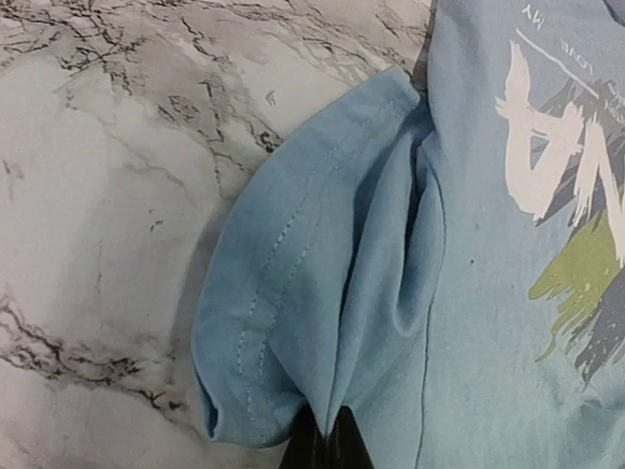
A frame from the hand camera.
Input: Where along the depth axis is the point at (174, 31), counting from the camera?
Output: 132 millimetres.
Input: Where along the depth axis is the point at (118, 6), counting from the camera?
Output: 127 millimetres.
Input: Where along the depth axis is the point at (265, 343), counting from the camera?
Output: 117 millimetres.
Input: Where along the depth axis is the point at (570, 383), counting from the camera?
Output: 154 millimetres.
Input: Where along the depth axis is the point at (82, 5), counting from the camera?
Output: 122 millimetres.
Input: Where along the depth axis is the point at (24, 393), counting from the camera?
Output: 93 millimetres.
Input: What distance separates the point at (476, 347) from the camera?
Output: 142 millimetres.
